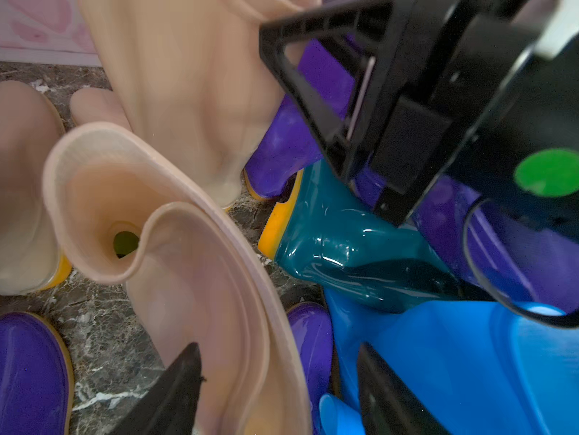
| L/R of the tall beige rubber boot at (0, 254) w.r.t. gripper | left |
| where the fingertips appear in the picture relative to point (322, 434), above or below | above |
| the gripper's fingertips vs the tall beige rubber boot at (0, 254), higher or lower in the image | lower |
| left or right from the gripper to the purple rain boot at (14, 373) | left |
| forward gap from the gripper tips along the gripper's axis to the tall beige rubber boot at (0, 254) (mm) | 104 |
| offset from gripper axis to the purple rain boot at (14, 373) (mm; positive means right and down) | [-249, 140] |
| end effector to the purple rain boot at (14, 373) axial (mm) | 80 |
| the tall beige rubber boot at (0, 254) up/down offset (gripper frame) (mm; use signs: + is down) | 29 |
